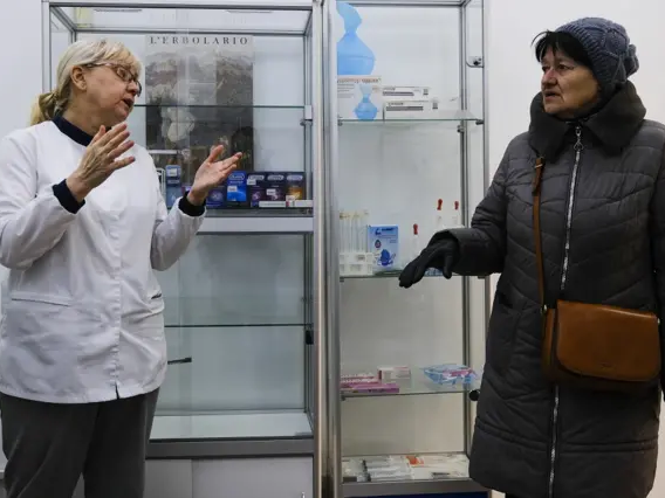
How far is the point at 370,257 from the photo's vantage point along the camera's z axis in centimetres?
238

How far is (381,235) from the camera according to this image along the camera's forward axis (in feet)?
7.95

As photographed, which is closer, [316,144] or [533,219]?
[533,219]

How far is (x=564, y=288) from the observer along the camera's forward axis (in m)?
1.62

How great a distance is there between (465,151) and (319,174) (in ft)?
2.04

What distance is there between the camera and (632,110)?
1610mm

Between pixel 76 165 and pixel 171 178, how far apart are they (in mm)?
693

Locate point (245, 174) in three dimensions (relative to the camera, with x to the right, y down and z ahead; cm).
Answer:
(-31, -27, 247)

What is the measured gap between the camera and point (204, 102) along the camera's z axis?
2.49 meters

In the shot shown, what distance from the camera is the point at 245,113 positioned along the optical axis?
8.30 ft

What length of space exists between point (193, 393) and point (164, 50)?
1293 millimetres

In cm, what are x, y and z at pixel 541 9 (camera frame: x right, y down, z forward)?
(82, -94, 269)

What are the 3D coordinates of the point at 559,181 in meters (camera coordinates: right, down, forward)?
(0.55, -0.16, 1.66)

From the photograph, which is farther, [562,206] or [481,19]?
[481,19]

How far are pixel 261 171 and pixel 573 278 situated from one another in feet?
4.14

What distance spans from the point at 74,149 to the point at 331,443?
49.2 inches

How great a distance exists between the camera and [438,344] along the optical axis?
8.81 ft

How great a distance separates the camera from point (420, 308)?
2.68 m

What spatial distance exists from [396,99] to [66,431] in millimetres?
1474

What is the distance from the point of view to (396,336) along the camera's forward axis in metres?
2.68

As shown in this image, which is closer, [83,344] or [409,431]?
[83,344]
